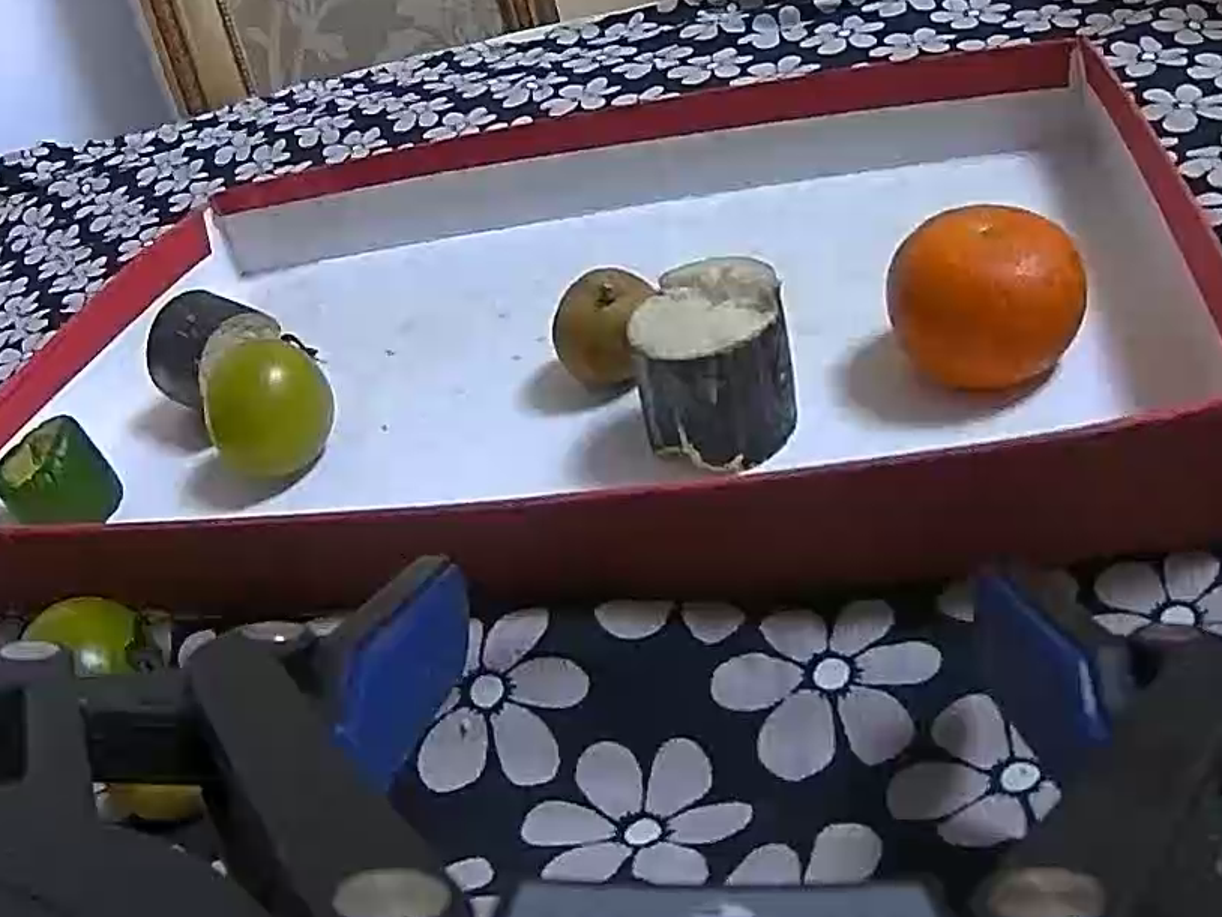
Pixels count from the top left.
Would you mind estimating how wide the orange seen at 981,285 is (cm)? No need to be exact.
4 cm
What's the straight distance from the orange seen at 981,285 over to the green tomato seen at 264,393 (cm)? No need to be exact.
17 cm
Could you estimate how far the green tomato seen at 264,393 is from the camera (cm)? No need to be exact.
26 cm
